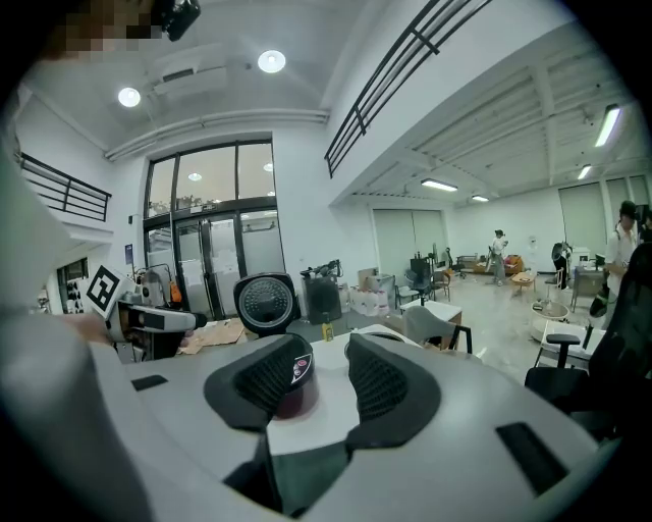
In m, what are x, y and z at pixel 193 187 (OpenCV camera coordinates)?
(-3.102, -1.687, 2.848)

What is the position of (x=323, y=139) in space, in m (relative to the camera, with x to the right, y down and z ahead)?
(0.017, -3.133, 3.494)

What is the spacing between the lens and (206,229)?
2.97m

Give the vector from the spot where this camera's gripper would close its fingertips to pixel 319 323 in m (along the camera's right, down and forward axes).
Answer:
(-0.056, 1.144, 2.557)

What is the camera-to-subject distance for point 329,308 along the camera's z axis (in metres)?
2.72

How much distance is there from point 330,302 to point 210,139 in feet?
15.34

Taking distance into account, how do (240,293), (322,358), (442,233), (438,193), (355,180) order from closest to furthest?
(240,293)
(322,358)
(355,180)
(438,193)
(442,233)

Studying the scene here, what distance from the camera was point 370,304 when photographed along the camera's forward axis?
284.6cm

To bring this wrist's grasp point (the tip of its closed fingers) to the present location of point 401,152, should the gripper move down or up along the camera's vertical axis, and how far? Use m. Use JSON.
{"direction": "up", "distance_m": 1.519}

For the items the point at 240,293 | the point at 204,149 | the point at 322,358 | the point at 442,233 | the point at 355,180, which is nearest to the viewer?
the point at 240,293

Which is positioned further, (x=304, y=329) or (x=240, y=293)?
(x=304, y=329)

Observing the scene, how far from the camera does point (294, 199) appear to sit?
3.34 meters

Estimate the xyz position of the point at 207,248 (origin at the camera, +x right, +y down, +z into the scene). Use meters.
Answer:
(-2.585, -0.209, 2.982)

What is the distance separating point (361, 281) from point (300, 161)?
3.29m

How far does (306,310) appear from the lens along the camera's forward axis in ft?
10.27

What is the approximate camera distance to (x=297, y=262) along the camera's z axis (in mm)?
3343

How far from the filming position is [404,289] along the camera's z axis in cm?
342.0

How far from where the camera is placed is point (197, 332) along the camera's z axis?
2.41 metres

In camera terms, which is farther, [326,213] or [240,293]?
[326,213]

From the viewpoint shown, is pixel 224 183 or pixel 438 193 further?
pixel 438 193

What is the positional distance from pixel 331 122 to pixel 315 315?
171.26 inches

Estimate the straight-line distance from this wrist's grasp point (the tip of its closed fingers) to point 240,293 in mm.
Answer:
595

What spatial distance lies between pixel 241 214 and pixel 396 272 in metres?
4.26

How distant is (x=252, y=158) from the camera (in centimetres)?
326.0

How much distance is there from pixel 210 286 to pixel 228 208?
1819mm

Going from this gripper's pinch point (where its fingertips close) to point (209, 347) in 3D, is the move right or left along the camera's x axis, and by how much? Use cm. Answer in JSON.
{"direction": "left", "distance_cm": 185.0}

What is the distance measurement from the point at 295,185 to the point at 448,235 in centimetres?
556.0
